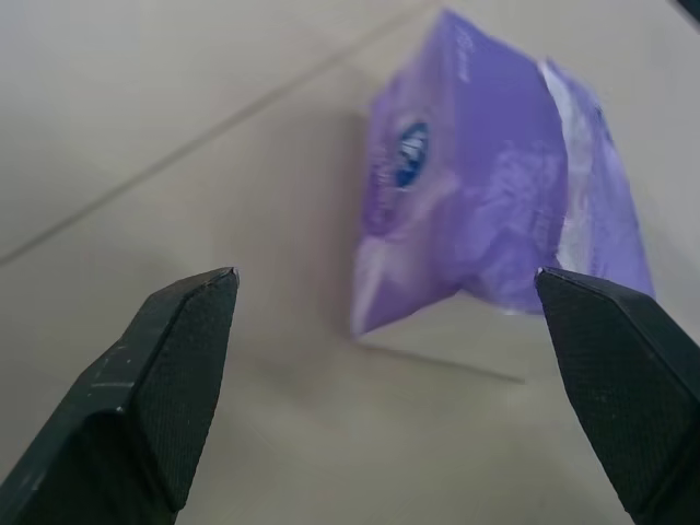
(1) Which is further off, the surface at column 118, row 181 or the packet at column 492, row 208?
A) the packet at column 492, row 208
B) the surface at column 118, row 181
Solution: B
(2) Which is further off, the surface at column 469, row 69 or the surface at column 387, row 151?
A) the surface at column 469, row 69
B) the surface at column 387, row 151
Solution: B
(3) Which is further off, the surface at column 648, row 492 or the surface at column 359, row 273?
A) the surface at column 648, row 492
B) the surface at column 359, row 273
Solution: B
